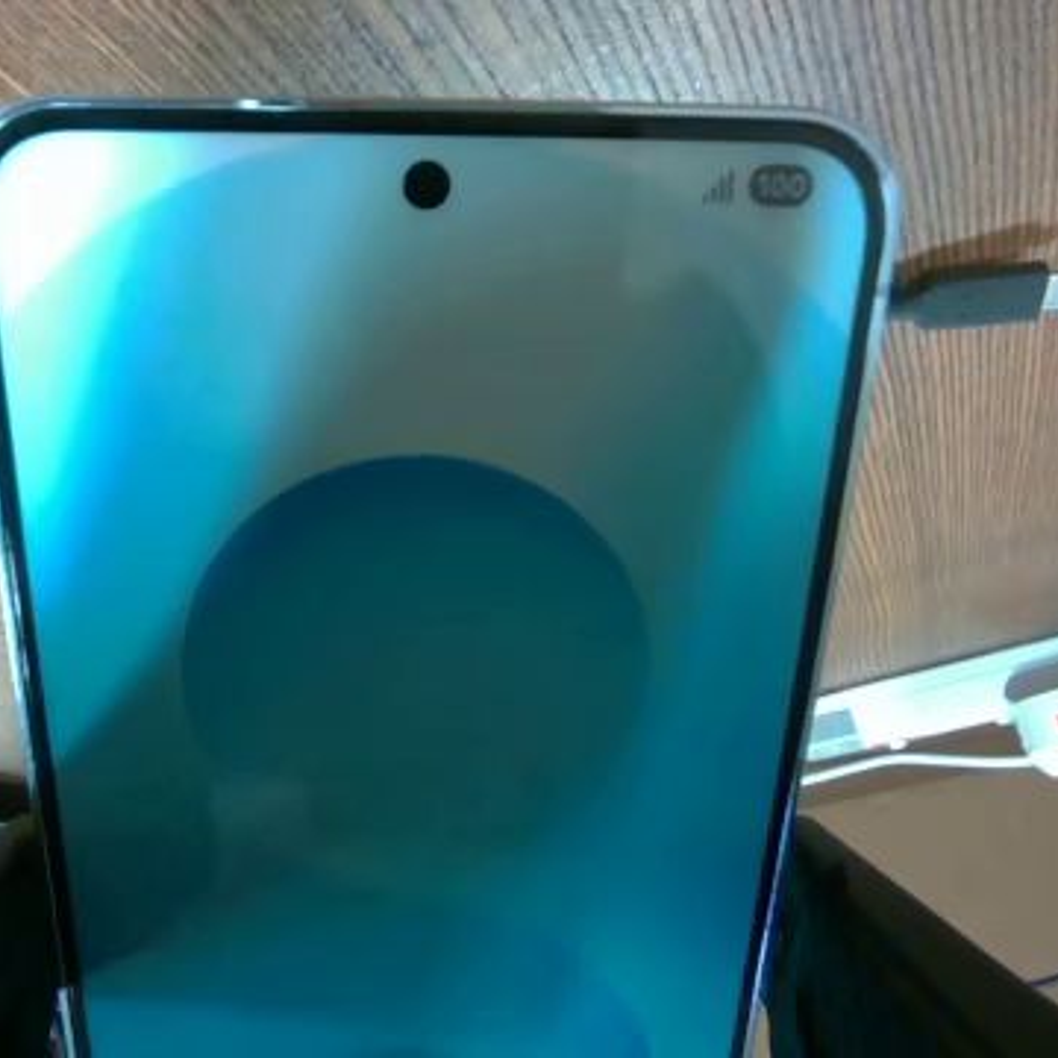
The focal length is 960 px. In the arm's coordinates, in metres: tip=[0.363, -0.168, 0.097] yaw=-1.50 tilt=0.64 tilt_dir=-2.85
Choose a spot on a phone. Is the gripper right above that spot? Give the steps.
Phone: pixel (424, 357)
Spot straight below the gripper: (412, 868)
Offset right in the image ~ 0.005 m
Offset up in the image ~ 0.044 m
Image right, in the arm's axes = (cos(yaw), sin(yaw)) = (cos(-1.50), sin(-1.50)) = (0.071, -0.997)
Image up, in the arm's axes = (-sin(yaw), cos(yaw)) = (0.997, 0.071)
Move = offset right * image right + offset up * image up = 0.005 * (0.071, -0.997) + 0.044 * (0.997, 0.071) = (0.044, -0.002) m
Target = tip + move = (0.363, -0.168) + (0.044, -0.002) = (0.407, -0.170) m
Distance to move = sqrt(0.044**2 + (-0.002)**2) = 0.044 m
Lined up (within 0.02 m)? 0.044 >= 0.02, so no
